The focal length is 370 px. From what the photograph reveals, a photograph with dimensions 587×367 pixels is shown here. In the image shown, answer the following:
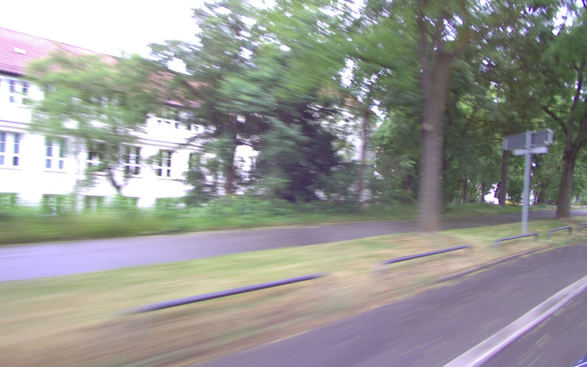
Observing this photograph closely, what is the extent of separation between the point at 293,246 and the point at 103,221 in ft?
13.8

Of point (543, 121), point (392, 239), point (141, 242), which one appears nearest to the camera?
point (141, 242)

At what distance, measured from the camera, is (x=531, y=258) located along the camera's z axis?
26.0 ft

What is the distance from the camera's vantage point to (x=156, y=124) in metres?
31.3

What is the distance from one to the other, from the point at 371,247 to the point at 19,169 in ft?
89.9

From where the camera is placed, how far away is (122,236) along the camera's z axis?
26.0 ft

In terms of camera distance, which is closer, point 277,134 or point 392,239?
point 392,239

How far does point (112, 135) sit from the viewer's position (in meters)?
18.7

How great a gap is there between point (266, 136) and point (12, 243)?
7333 mm

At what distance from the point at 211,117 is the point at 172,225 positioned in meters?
9.99

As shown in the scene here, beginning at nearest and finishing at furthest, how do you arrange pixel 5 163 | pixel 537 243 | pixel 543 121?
pixel 537 243 < pixel 5 163 < pixel 543 121

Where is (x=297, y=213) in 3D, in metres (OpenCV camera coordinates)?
(0.12, 0.95, 12.42)

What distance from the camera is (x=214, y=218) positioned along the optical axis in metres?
9.75

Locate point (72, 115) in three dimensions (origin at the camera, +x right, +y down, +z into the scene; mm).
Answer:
(-11119, -3279, 18240)

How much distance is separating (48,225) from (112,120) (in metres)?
12.9

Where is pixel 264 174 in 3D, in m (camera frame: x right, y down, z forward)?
(-1.07, -0.30, 13.59)

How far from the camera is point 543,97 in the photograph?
1958 cm

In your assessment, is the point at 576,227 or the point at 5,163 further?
the point at 5,163

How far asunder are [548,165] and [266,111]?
31327mm

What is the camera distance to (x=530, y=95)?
20.1 m

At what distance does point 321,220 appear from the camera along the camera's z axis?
1224 centimetres

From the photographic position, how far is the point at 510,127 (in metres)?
22.0

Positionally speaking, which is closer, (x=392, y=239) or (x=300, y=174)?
(x=392, y=239)
